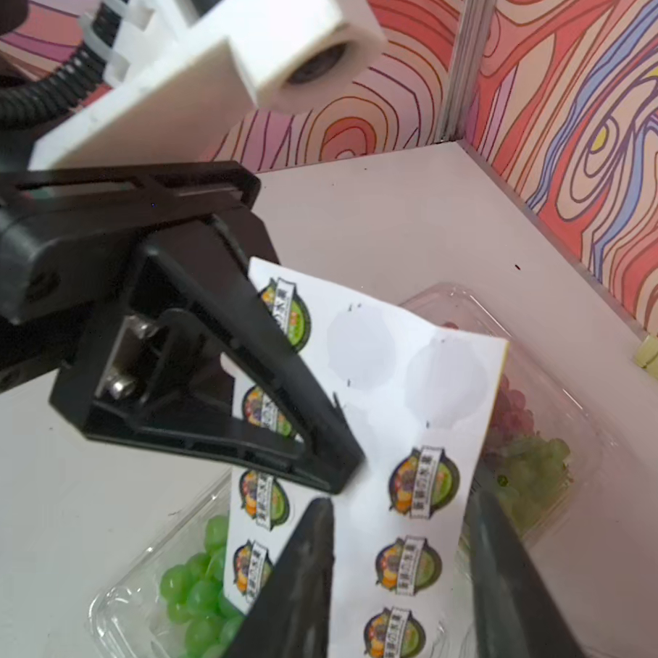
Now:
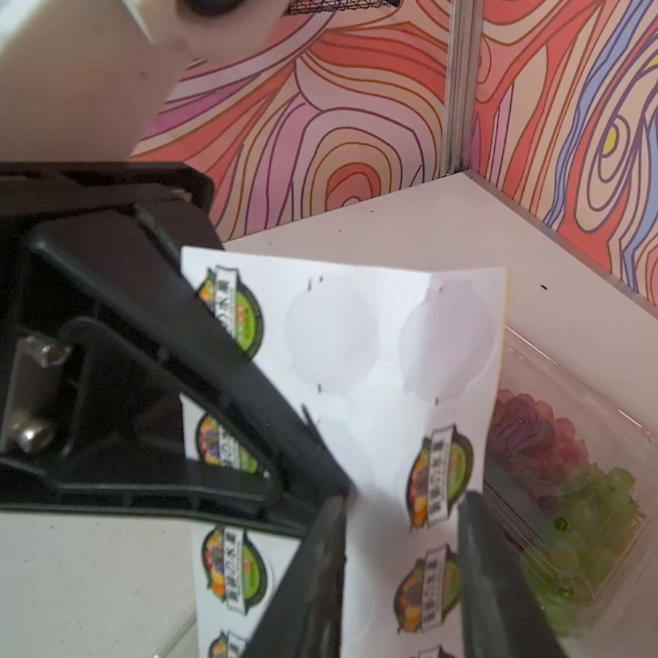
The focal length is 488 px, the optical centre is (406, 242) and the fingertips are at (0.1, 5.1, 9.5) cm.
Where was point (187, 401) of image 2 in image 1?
[244, 377]
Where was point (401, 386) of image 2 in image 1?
[403, 402]
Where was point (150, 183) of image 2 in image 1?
[217, 187]
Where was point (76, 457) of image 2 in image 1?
[150, 406]
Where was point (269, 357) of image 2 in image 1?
[312, 354]
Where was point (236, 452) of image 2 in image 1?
[274, 419]
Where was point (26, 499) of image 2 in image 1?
[109, 433]
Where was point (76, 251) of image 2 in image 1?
[178, 258]
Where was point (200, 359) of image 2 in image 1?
[262, 350]
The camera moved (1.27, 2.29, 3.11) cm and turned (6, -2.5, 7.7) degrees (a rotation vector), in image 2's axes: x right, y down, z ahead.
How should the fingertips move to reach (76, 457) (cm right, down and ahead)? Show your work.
In image 1: (150, 406)
Lens distortion: small
Corrected for the turn = (150, 406) rotated by (-6, 2.5, -7.7) degrees = (194, 494)
Shift in x = 194 - 76 = 118 px
Pixels from centre = 194 - 406 = -212 px
Depth = (focal length * move right - pixels from centre * move ahead) / shift = (488 * 1.27 - (-212) * 3.11) / 118 = (619.76 - (-659.32)) / 118 = 1279.08 / 118 = 10.8 cm
Right of the camera: about -7.3 cm
Down from the camera: about 4.4 cm
From the fingertips = (right, down, depth) - fingertips = (-7.3, 4.4, 10.8) - (0.1, 5.1, 9.5) = (-7.4, -0.7, 1.3) cm
Between the fingers? no
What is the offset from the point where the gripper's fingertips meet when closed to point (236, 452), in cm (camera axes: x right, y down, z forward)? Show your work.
In image 1: (274, 419)
Lens distortion: small
Corrected for the turn = (274, 419) rotated by (-6, 2.5, -7.7) degrees = (320, 493)
Shift in x = 320 - 236 = 84 px
Pixels from centre = 320 - 406 = -86 px
Depth = (focal length * move right - pixels from centre * move ahead) / shift = (488 * 1.27 - (-86) * 3.11) / 84 = (619.76 - (-267.46)) / 84 = 887.22 / 84 = 10.6 cm
Right of the camera: about -3.7 cm
Down from the camera: about 4.2 cm
From the fingertips = (right, down, depth) - fingertips = (-3.7, 4.2, 10.6) - (0.1, 5.1, 9.5) = (-3.8, -0.9, 1.1) cm
Between the fingers? maybe
